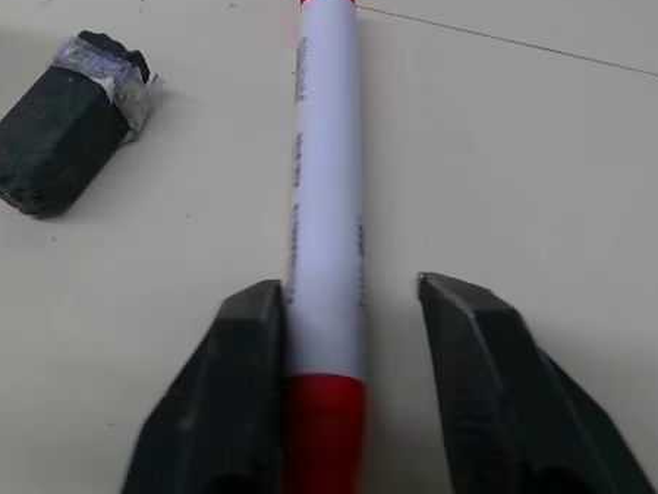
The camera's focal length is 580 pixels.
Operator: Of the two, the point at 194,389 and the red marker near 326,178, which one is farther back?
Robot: The red marker near 326,178.
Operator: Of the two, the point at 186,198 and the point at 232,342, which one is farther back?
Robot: The point at 186,198.
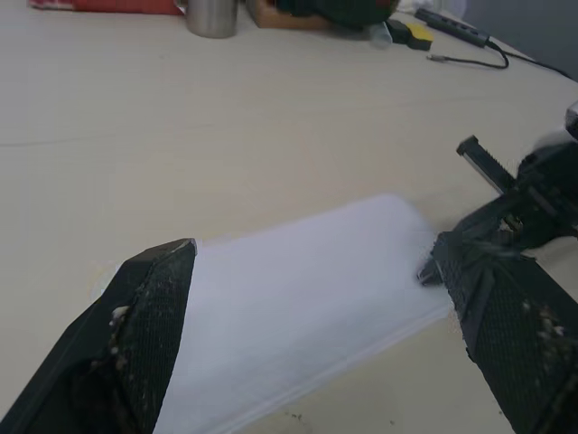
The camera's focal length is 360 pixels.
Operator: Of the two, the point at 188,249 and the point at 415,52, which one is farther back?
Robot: The point at 415,52.
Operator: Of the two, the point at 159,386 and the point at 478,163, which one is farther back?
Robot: The point at 478,163.
